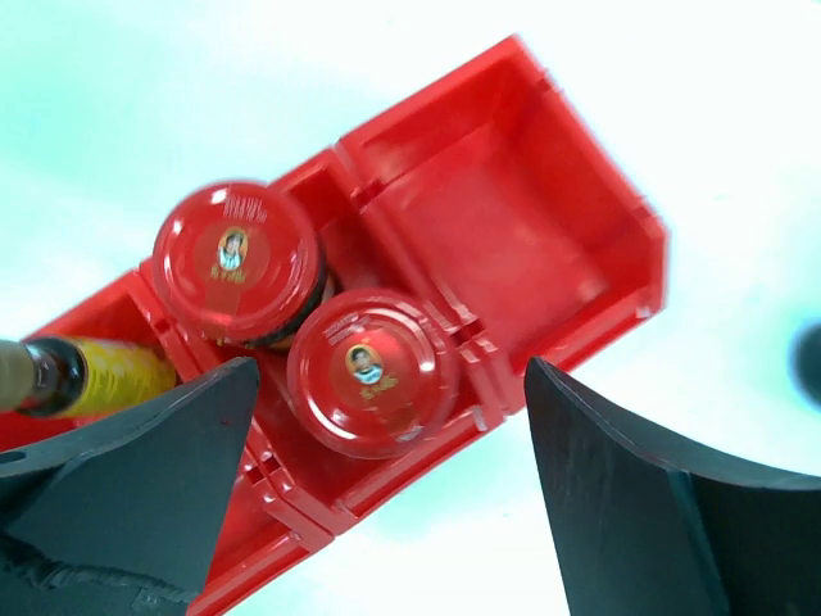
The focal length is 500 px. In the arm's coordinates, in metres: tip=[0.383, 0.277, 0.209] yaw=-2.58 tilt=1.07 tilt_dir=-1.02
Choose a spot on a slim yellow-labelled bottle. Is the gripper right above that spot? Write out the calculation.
Slim yellow-labelled bottle: at (53, 377)
Where the gripper would land: (392, 380)
Error right in the picture ≈ -0.145 m
Error up in the picture ≈ 0.000 m
Picture right, in the arm's axes = (cos(yaw), sin(yaw)) = (cos(-2.58), sin(-2.58)) = (-0.846, -0.533)
Picture up, in the arm's axes = (-sin(yaw), cos(yaw)) = (0.533, -0.846)
Move = error right × picture right + error up × picture up = -0.145 × (-0.846, -0.533) + 0.000 × (0.533, -0.846) = (0.123, 0.077) m
Target = tip + move = (0.383, 0.277) + (0.123, 0.077) = (0.506, 0.354) m
Distance to move = √(0.123² + 0.077²) = 0.145 m
Lined up (within 0.02 m)? 0.145 ≥ 0.02, so no
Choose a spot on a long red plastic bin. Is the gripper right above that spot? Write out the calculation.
Long red plastic bin: at (475, 202)
Where the gripper would land: (392, 380)
Error right in the picture ≈ 0.052 m
Error up in the picture ≈ 0.129 m
Picture right, in the arm's axes = (cos(yaw), sin(yaw)) = (cos(-2.58), sin(-2.58)) = (-0.846, -0.533)
Picture up, in the arm's axes = (-sin(yaw), cos(yaw)) = (0.533, -0.846)
Move = error right × picture right + error up × picture up = 0.052 × (-0.846, -0.533) + 0.129 × (0.533, -0.846) = (0.025, -0.137) m
Target = tip + move = (0.383, 0.277) + (0.025, -0.137) = (0.408, 0.140) m
Distance to move = √(0.025² + (-0.137)²) = 0.139 m
Lined up (within 0.02 m)? 0.139 ≥ 0.02, so no
